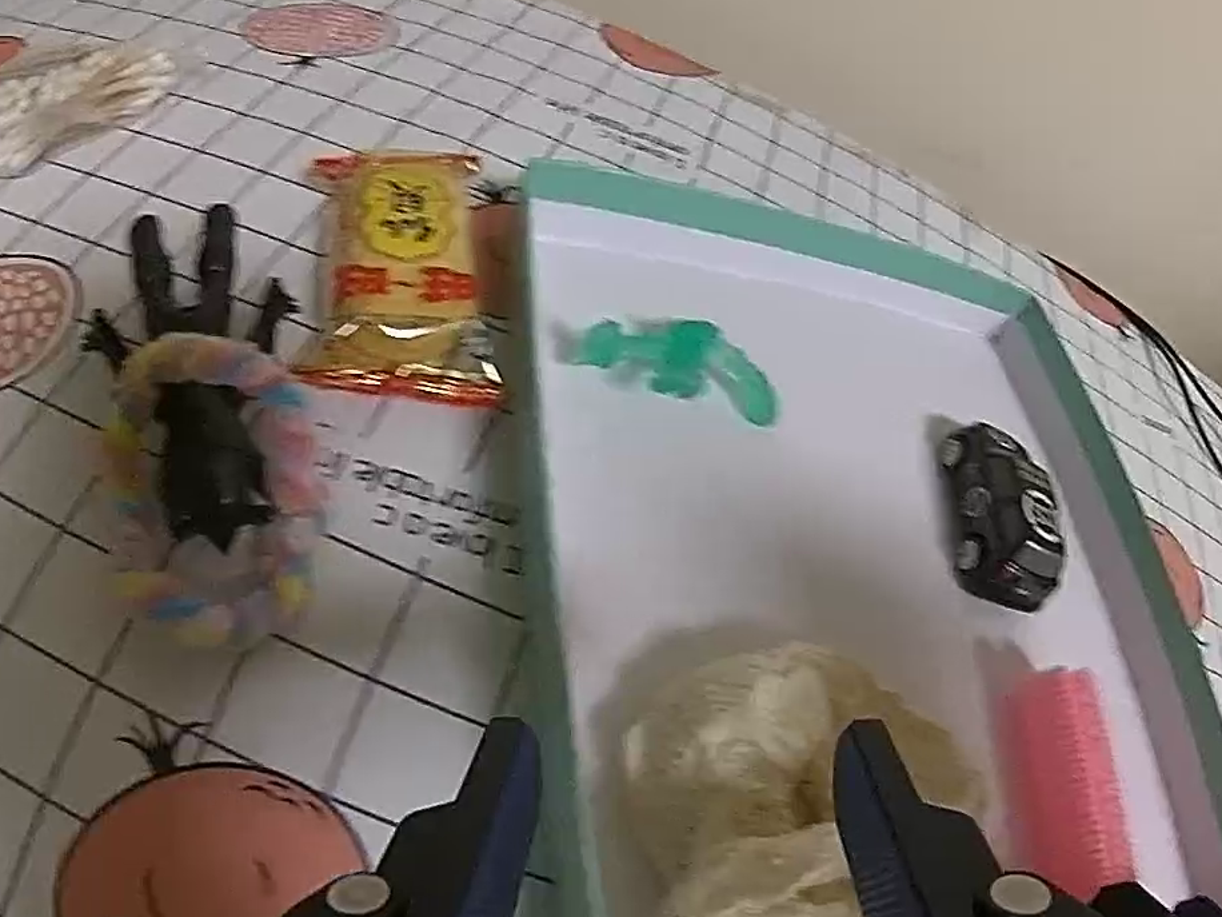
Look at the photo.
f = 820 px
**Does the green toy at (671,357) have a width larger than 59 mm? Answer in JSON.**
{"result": false}

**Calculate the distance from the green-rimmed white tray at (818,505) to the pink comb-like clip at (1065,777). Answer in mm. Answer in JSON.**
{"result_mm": 111}

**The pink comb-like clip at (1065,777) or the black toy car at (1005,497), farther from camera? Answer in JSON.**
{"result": "black toy car"}

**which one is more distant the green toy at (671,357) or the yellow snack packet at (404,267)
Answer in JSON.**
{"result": "green toy"}

